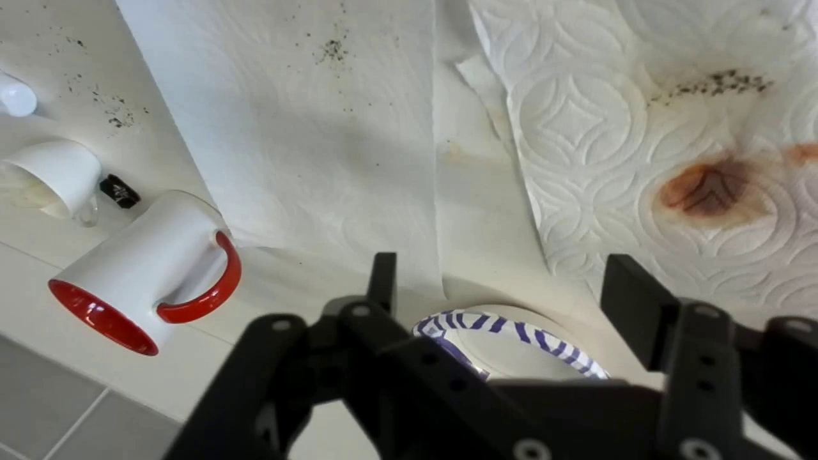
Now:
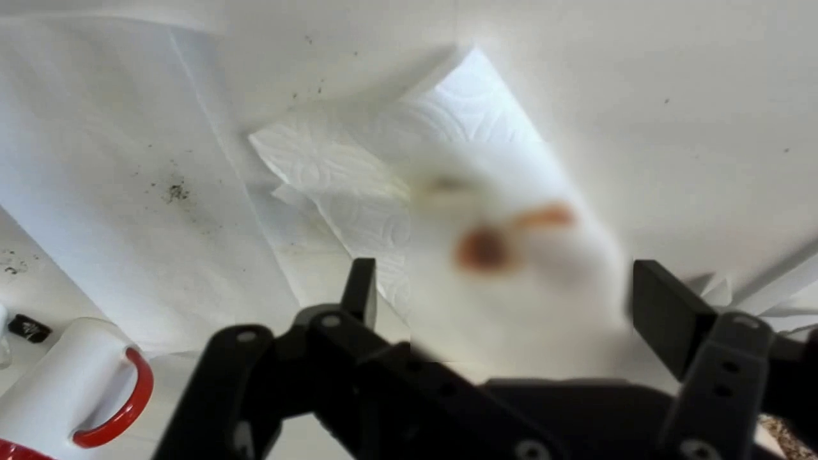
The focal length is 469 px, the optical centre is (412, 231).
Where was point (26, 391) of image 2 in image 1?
[115, 253]
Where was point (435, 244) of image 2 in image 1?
[645, 169]
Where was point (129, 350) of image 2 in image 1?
[219, 234]
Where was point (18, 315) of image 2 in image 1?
[110, 176]
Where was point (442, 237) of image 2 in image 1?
[660, 161]
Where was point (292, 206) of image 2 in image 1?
[474, 88]
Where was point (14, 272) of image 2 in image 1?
[118, 125]
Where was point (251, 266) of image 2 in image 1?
[388, 161]
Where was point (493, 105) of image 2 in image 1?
out of view
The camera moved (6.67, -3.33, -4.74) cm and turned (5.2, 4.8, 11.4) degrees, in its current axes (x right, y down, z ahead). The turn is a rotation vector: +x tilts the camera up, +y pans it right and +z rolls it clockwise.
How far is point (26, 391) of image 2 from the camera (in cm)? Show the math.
Same point in image 1: (115, 253)
Lens distortion: small
With the camera's turn undone = (115, 253) rotated by (-5.2, -4.8, -11.4) degrees = (68, 365)
Disparity in x = 68 - 26 = 42 px
Pixels from centre = 68 - 412 = -344 px
Depth = (focal length · move right - pixels from centre · move ahead) / disparity = (469 · 6.67 - (-344) · (-4.74)) / 42 = (3128.23 - 1630.56) / 42 = 1497.67 / 42 = 35.7 cm
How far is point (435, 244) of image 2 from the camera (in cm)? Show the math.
Same point in image 1: (645, 169)
Lens distortion: small
With the camera's turn undone = (645, 169) rotated by (-5.2, -4.8, -11.4) degrees = (584, 174)
Disparity in x = 584 - 435 = 149 px
Pixels from centre = 584 - 412 = 172 px
Depth = (focal length · move right - pixels from centre · move ahead) / disparity = (469 · 6.67 - 172 · (-4.74)) / 149 = (3128.23 - (-815.28)) / 149 = 3943.51 / 149 = 26.5 cm
